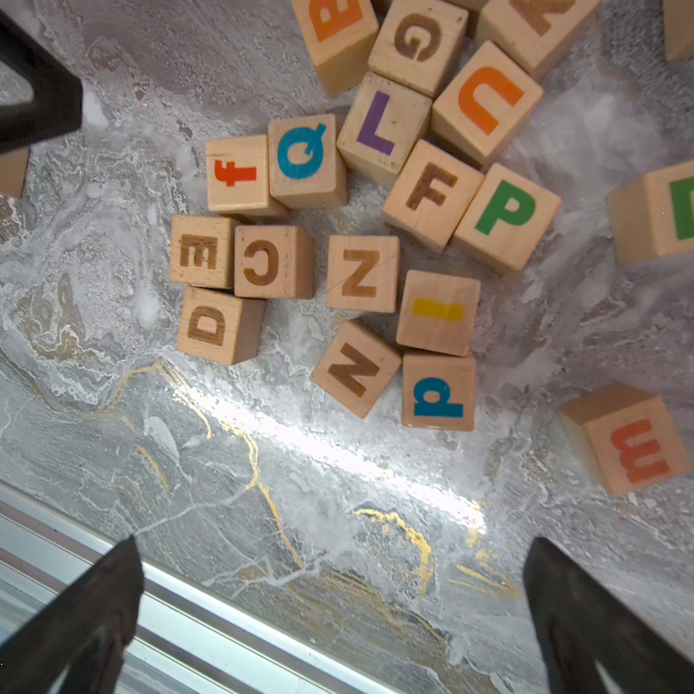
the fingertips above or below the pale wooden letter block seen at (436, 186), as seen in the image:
below
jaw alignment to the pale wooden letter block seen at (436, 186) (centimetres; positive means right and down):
4, -7
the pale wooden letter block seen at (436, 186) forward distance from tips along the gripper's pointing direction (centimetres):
10
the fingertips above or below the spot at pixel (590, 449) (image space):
below
